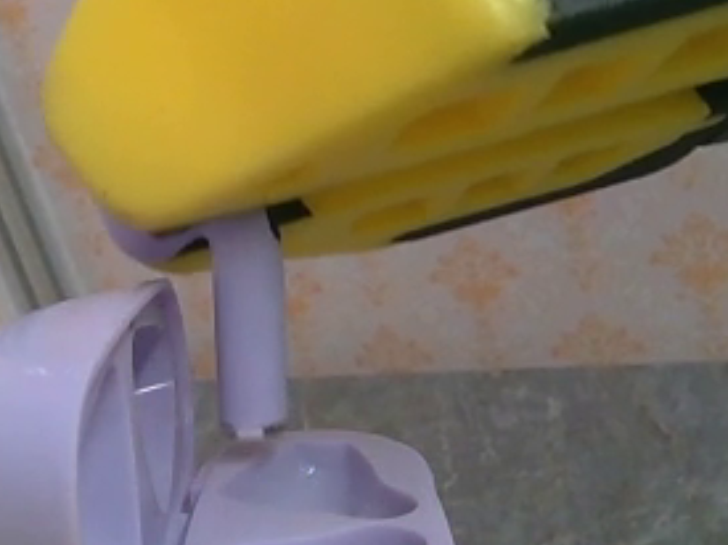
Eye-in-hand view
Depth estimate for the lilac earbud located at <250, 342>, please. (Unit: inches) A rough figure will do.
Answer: Around 3 inches.
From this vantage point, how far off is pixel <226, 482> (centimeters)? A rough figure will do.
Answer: Around 8 centimeters.
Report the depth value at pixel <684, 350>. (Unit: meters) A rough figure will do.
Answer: Around 0.66 meters.
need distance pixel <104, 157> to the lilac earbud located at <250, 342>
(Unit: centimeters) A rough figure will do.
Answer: Around 2 centimeters.
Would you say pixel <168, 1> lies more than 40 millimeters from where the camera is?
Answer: Yep.
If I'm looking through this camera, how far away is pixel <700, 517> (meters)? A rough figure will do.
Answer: Around 0.48 meters.
